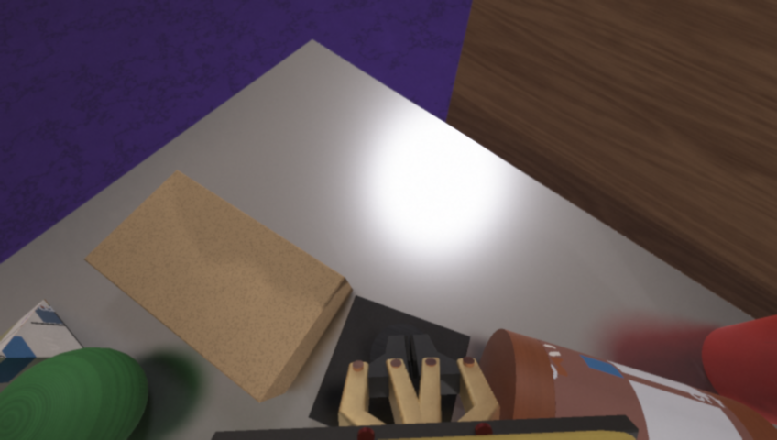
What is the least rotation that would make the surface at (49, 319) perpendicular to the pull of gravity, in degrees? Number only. 90
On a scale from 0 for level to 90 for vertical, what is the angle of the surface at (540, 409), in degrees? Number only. 4
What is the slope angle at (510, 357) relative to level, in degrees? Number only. 89
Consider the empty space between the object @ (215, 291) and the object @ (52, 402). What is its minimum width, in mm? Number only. 25
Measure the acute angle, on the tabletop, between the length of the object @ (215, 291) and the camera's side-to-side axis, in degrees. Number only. 32
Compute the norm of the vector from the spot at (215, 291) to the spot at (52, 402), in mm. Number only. 72
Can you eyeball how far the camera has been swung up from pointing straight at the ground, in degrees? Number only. 24
